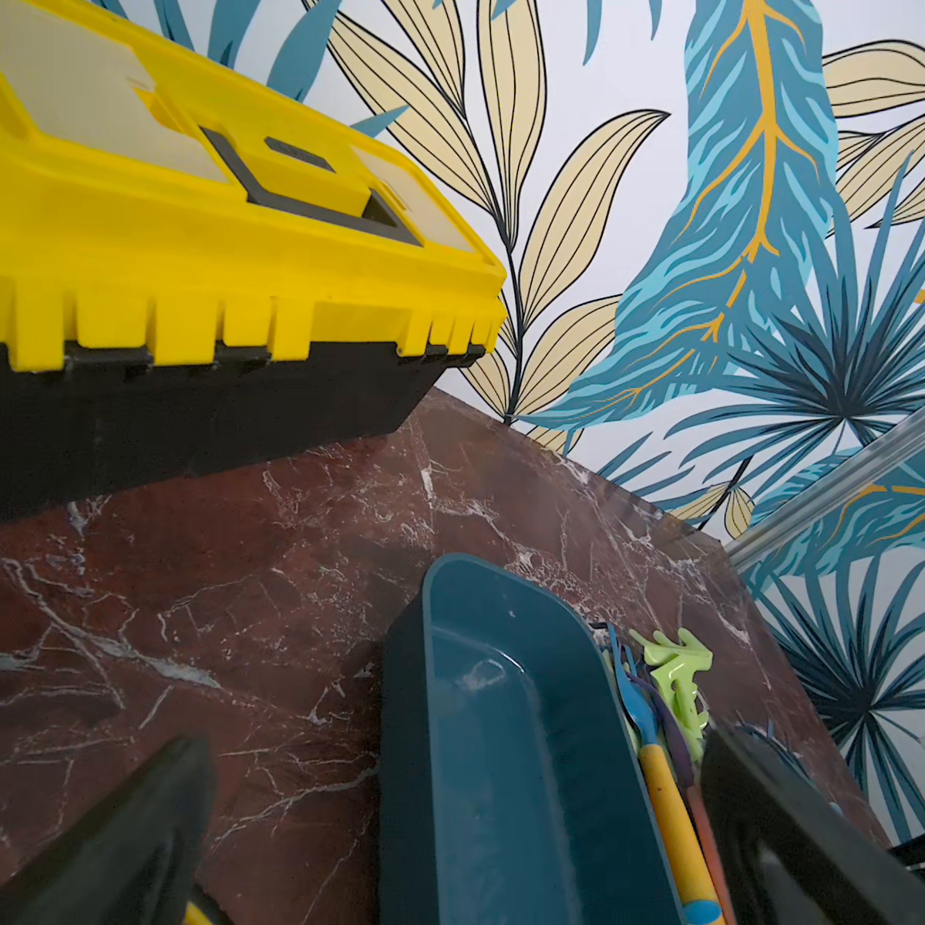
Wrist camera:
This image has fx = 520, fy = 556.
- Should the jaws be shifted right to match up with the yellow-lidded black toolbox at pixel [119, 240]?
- no
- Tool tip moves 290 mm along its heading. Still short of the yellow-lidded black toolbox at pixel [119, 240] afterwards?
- no
